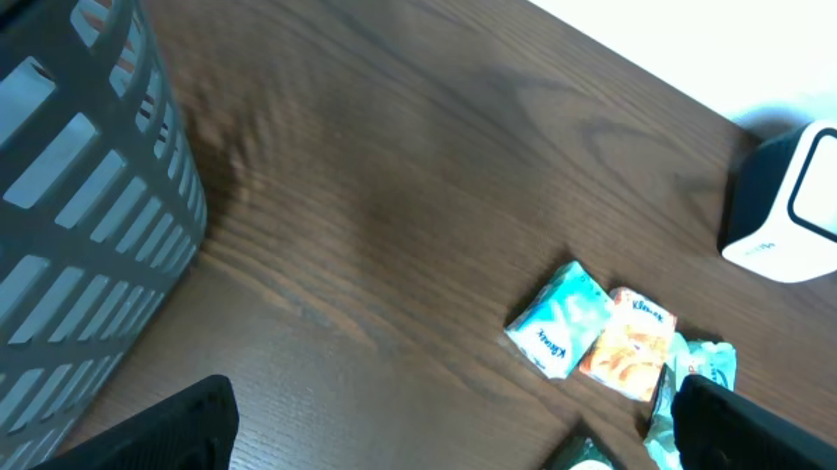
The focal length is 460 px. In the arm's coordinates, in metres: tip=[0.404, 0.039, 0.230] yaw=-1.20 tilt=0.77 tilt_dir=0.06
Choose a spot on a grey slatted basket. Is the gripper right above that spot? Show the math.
Grey slatted basket: pixel (101, 186)
Where the gripper would land: (351, 376)
Gap right in the image ≈ -0.103 m
Gap up in the image ≈ 0.066 m
Image right, in the arm's axes = (cos(yaw), sin(yaw)) = (cos(-1.20), sin(-1.20)) = (0.362, -0.932)
Image up, in the arm's axes = (-sin(yaw), cos(yaw)) = (0.932, 0.362)
Move = gap right · image right + gap up · image up = -0.103 · (0.362, -0.932) + 0.066 · (0.932, 0.362) = (0.024, 0.120) m
New position = tip + move = (0.404, 0.039) + (0.024, 0.120) = (0.428, 0.159) m
Length of the move = √(0.024² + 0.120²) = 0.122 m
Lined up (within 0.02 m)? 0.122 ≥ 0.02, so no
